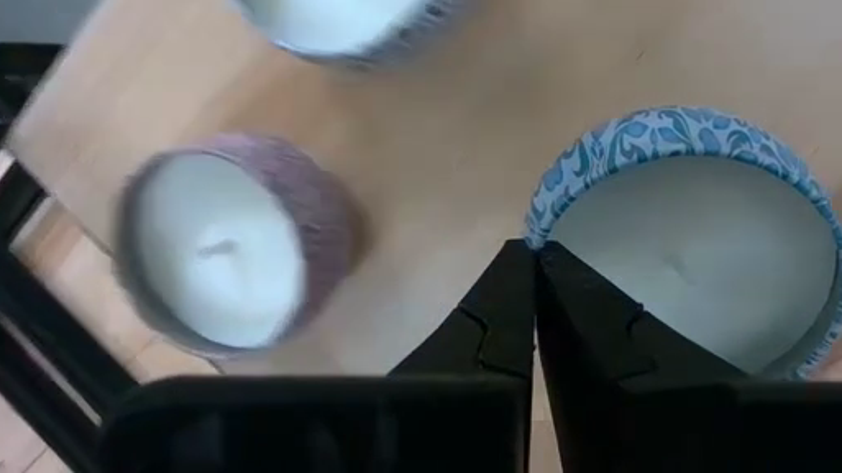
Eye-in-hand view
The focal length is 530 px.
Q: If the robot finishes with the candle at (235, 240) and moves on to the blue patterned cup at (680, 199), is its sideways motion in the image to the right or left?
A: Right
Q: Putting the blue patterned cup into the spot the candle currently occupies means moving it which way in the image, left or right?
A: Left
